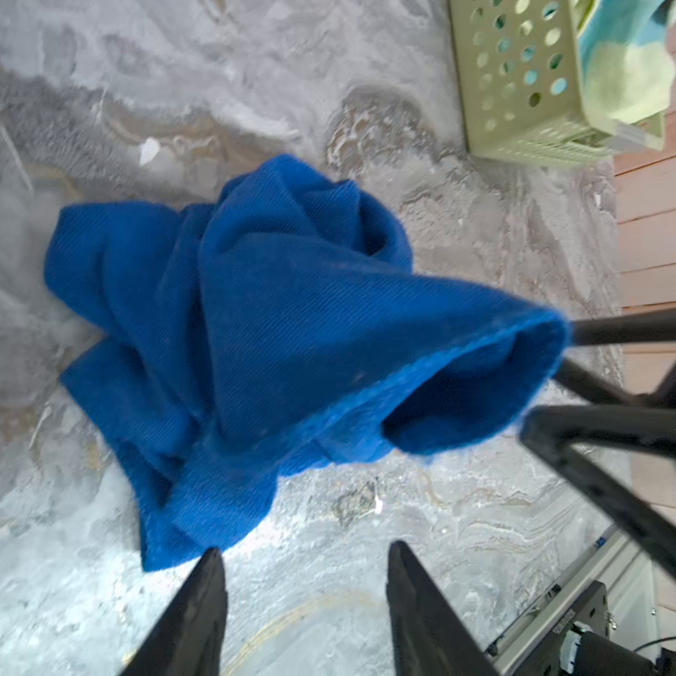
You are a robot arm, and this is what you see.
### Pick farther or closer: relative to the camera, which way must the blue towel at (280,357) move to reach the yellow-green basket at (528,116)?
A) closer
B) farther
B)

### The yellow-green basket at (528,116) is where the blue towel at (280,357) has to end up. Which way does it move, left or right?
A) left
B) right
B)

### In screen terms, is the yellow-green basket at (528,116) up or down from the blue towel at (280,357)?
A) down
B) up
B)

